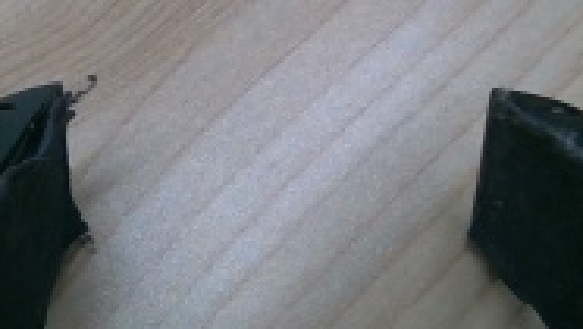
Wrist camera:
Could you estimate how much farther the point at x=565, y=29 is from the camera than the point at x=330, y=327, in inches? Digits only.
1.1
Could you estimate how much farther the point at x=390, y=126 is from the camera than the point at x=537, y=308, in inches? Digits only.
1.2
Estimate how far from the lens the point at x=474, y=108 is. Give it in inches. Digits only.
4.7
